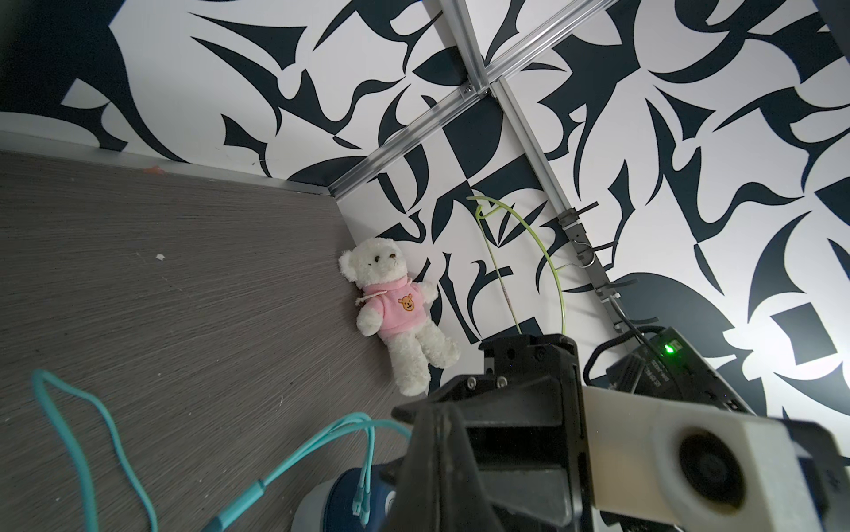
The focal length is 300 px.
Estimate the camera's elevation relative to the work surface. approx. 36.0 cm
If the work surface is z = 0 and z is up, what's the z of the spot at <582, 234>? approx. 45.9 cm
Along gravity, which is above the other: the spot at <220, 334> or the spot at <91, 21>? the spot at <91, 21>
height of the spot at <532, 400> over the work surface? approx. 33.1 cm
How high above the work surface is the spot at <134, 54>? approx. 11.3 cm
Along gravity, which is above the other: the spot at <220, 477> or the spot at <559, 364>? the spot at <559, 364>
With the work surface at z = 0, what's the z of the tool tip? approx. 30.9 cm
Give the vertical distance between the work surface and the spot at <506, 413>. approx. 32.1 cm
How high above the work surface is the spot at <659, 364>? approx. 39.4 cm
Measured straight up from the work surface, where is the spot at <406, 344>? approx. 6.8 cm
